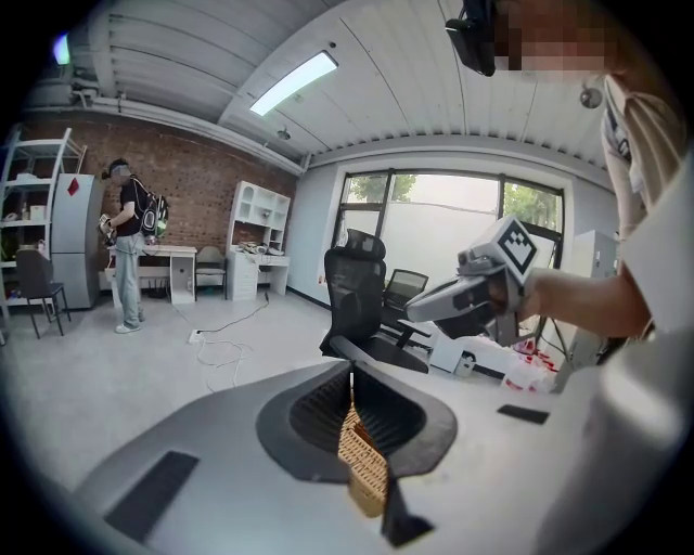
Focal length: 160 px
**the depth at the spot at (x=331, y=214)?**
The spot at (x=331, y=214) sits about 116.9 inches away.

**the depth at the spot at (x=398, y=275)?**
The spot at (x=398, y=275) sits about 87.4 inches away.

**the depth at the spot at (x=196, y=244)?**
The spot at (x=196, y=244) sits about 84.1 inches away.

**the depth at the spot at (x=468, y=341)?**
The spot at (x=468, y=341) sits about 66.4 inches away.

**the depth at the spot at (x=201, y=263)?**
The spot at (x=201, y=263) sits about 84.7 inches away.

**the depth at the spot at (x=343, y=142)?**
The spot at (x=343, y=142) sits about 94.6 inches away.

